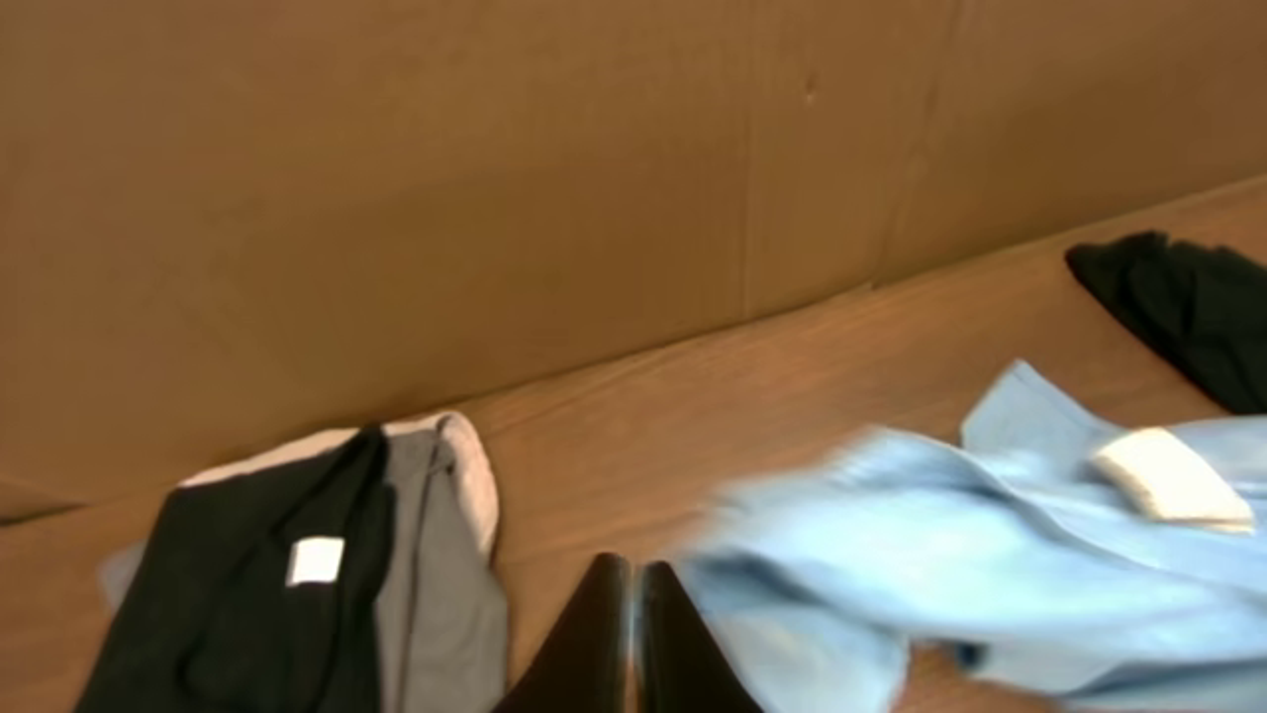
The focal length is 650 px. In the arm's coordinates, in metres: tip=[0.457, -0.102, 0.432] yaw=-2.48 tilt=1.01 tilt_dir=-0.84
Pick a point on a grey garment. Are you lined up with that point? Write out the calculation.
Grey garment: at (442, 601)
Going straight down, the gripper lands: below the image
Offset right in the image ≈ -0.174 m
Offset up in the image ≈ 0.067 m
Image right, in the arm's axes = (cos(yaw), sin(yaw)) = (cos(-2.48), sin(-2.48)) = (-0.789, -0.614)
Image up, in the arm's axes = (-sin(yaw), cos(yaw)) = (0.614, -0.789)
Move = offset right * image right + offset up * image up = -0.174 * (-0.789, -0.614) + 0.067 * (0.614, -0.789) = (0.178, 0.054) m
New position = tip + move = (0.457, -0.102) + (0.178, 0.054) = (0.635, -0.048) m
Distance to move = sqrt(0.178^2 + 0.054^2) = 0.186 m
Lined up (within 0.02 m)? 0.186 >= 0.02, so no
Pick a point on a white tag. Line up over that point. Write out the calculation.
White tag: at (1163, 474)
Going straight down, the gripper lands: below the image
Offset right in the image ≈ 0.191 m
Offset up in the image ≈ 0.072 m
Image right, in the arm's axes = (cos(yaw), sin(yaw)) = (cos(-2.48), sin(-2.48)) = (-0.789, -0.614)
Image up, in the arm's axes = (-sin(yaw), cos(yaw)) = (0.614, -0.789)
Move = offset right * image right + offset up * image up = 0.191 * (-0.789, -0.614) + 0.072 * (0.614, -0.789) = (-0.106, -0.174) m
New position = tip + move = (0.457, -0.102) + (-0.106, -0.174) = (0.351, -0.276) m
Distance to move = sqrt((-0.106)^2 + (-0.174)^2) = 0.204 m
Lined up before the move (within 0.02 m)? 0.204 >= 0.02, so no
